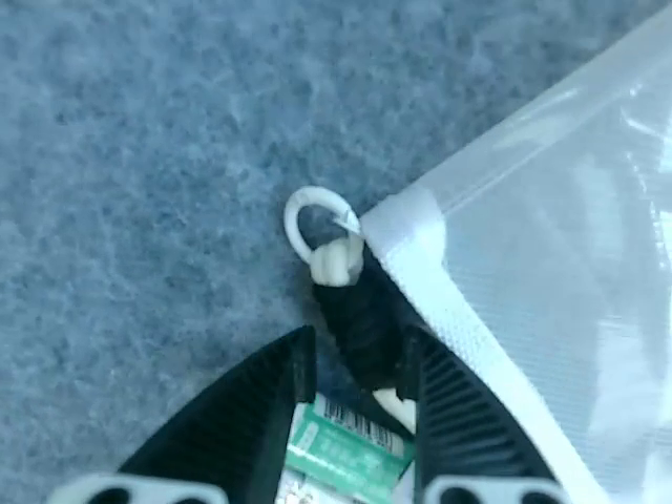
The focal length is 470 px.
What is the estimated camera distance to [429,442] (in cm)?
8.6

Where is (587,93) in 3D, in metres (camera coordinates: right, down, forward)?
(0.059, -0.039, 0.117)

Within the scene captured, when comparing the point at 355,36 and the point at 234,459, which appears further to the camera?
the point at 355,36

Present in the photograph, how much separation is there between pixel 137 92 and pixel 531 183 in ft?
0.328

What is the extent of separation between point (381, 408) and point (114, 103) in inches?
4.23

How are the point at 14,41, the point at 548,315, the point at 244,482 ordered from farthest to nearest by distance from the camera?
the point at 548,315 → the point at 14,41 → the point at 244,482

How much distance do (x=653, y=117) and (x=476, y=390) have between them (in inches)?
3.22

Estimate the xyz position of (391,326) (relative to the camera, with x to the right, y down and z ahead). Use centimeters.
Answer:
(1.1, 1.8, 11.9)

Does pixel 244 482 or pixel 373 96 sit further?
pixel 373 96

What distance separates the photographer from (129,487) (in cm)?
7.0

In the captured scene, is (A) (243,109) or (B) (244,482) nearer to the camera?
(B) (244,482)

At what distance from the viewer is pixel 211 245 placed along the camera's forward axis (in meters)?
0.124

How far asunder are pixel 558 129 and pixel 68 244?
0.127m

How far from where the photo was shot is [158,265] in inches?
4.90

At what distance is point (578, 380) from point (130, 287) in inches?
5.05

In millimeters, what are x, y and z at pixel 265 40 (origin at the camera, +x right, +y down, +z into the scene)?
(-19, -50, 111)

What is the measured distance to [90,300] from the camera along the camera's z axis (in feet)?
0.415

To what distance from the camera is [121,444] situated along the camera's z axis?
0.139 metres

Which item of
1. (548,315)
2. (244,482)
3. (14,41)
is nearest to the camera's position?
(244,482)

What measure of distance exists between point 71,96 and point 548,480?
128 mm

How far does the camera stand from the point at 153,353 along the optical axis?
5.16 inches

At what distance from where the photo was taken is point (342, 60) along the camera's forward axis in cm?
11.3

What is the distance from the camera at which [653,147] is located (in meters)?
0.121
